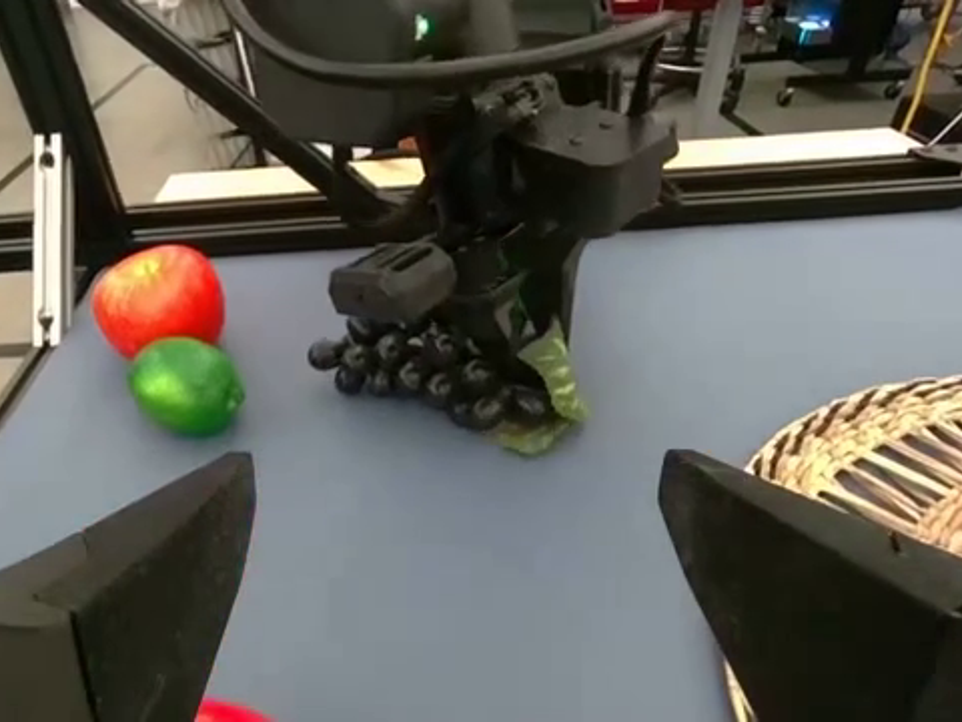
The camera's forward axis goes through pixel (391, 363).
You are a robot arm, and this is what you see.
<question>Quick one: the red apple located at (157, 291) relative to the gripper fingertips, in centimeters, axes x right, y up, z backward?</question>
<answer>(-14.3, 5.8, -25.5)</answer>
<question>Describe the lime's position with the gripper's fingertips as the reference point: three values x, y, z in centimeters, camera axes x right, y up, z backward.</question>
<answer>(-11.7, 1.1, -21.9)</answer>
